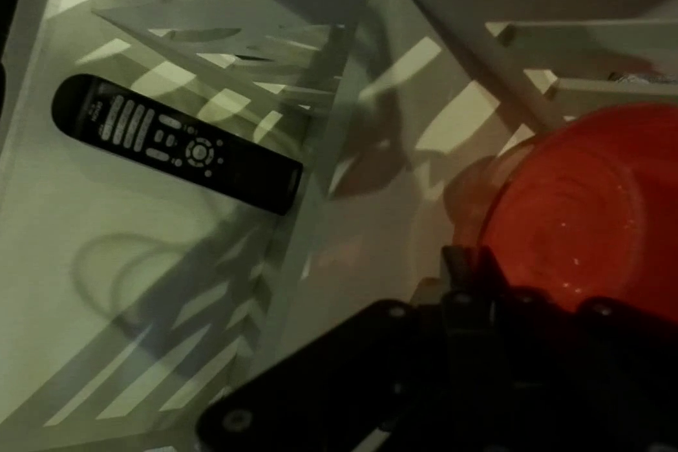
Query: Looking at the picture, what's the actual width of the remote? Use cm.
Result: Maybe 5.2 cm.
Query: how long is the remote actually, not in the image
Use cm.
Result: 23.2 cm.
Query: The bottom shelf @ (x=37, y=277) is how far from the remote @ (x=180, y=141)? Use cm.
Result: 15.6 cm or so.
